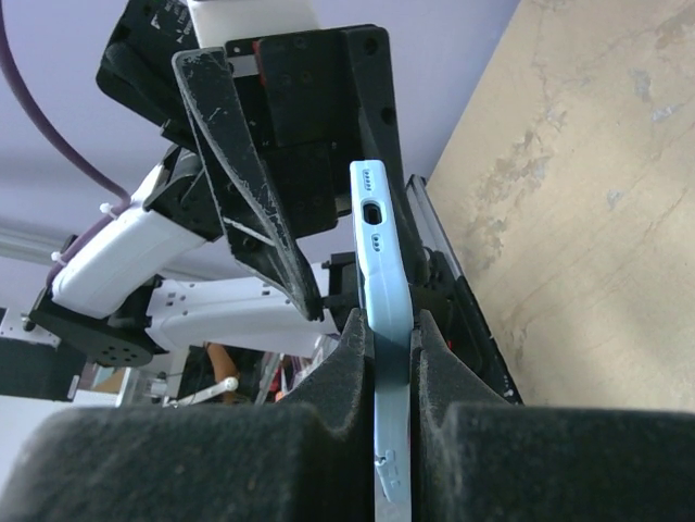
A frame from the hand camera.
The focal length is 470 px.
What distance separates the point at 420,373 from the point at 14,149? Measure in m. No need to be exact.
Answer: ~0.77 metres
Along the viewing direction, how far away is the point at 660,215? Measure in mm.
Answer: ~307 millimetres
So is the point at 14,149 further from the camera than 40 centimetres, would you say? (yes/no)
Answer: Yes
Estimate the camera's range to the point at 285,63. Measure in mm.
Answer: ~220 millimetres
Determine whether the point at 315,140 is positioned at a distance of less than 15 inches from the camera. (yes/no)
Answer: Yes
